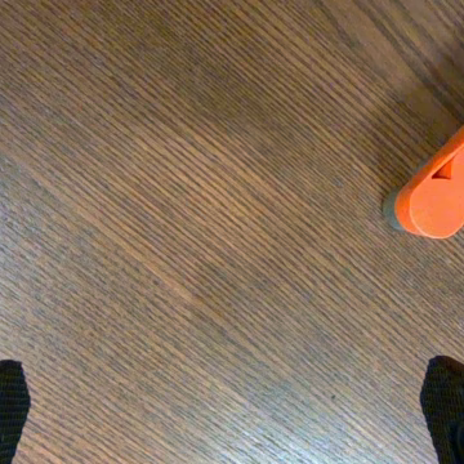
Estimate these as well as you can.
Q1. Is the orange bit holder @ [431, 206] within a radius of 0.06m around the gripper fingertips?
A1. no

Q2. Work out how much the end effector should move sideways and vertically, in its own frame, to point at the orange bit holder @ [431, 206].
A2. 0.062m to the right; 0.024m up

